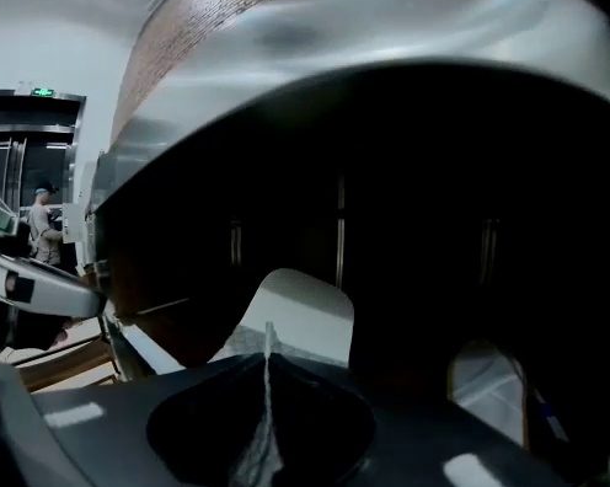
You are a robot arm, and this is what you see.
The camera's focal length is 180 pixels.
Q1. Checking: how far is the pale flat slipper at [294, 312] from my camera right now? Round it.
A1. 17 cm.

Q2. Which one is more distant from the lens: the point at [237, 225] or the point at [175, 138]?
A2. The point at [237, 225].

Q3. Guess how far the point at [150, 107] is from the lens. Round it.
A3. 10 cm.

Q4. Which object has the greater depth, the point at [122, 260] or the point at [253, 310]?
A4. The point at [122, 260].

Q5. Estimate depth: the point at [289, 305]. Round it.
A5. 18 cm.

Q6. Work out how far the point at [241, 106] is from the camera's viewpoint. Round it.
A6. 8 cm.

